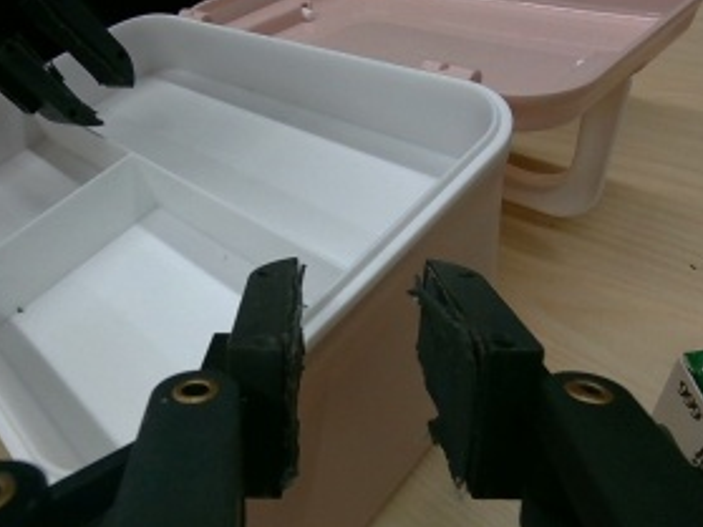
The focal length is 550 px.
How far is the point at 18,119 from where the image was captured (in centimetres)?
24.4

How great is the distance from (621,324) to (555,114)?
0.114 meters

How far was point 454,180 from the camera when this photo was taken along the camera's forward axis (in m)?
0.143

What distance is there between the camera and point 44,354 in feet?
0.526

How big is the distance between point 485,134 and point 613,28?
0.176 metres

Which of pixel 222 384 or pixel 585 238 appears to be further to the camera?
pixel 585 238

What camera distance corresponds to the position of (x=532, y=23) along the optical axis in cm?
29.8

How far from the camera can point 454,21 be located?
1.043 feet

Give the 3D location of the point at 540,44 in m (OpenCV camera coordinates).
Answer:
(0.095, -0.111, 0.285)

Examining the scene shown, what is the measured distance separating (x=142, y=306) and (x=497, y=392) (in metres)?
0.126

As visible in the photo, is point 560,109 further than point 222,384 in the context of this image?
Yes

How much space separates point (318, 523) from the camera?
16.9 cm

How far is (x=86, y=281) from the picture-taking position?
7.03 inches

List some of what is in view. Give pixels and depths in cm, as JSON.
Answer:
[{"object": "wall", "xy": [361, 346], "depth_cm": 13.5}]

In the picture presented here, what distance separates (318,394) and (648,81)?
357 millimetres

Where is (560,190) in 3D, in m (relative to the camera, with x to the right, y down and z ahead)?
(0.102, -0.036, 0.276)

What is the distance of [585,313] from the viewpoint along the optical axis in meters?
0.263

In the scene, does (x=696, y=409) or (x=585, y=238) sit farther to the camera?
(x=585, y=238)
